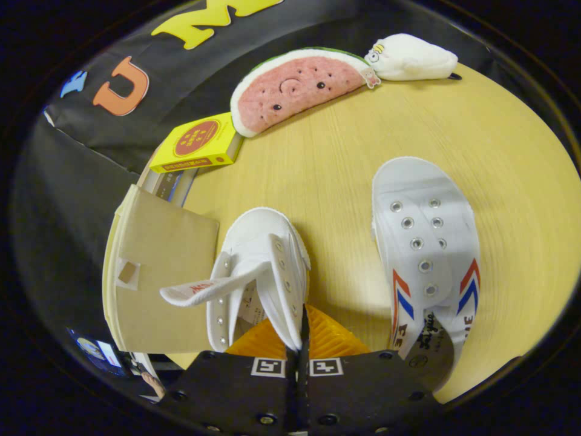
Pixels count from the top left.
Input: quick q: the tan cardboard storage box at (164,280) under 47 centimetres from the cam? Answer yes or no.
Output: yes
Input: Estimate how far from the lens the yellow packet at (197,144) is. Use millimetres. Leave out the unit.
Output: 393
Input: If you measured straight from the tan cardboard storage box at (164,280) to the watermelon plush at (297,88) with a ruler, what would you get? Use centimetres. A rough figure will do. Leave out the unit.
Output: 39
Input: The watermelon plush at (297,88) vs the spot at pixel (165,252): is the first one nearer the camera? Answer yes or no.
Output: no
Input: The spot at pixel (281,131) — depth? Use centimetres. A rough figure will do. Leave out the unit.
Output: 35
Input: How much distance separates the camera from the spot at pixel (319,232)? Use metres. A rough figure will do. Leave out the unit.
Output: 0.21
